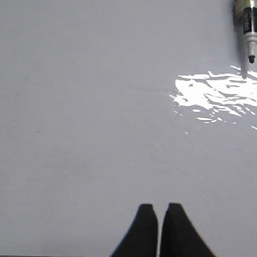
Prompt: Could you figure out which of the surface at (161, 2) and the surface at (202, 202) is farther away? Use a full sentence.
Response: Between the surface at (161, 2) and the surface at (202, 202), the one lying at greater depth is the surface at (161, 2).

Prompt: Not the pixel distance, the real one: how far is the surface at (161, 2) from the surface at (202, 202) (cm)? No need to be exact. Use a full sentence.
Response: The surface at (161, 2) and the surface at (202, 202) are 21 centimeters apart.

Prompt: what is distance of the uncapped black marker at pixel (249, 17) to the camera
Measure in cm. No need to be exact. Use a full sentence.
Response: In camera coordinates, the uncapped black marker at pixel (249, 17) has a depth of 34 centimeters.

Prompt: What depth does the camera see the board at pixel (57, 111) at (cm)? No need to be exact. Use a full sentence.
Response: From the lens, the board at pixel (57, 111) is about 33 centimeters away.

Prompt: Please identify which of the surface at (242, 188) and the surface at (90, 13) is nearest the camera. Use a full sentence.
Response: Depth-wise, of the surface at (242, 188) and the surface at (90, 13), the nearer is the surface at (242, 188).

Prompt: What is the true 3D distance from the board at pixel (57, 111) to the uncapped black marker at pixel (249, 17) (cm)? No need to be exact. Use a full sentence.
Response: Measured in 3D, the distance from the board at pixel (57, 111) to the uncapped black marker at pixel (249, 17) is 20 centimeters.

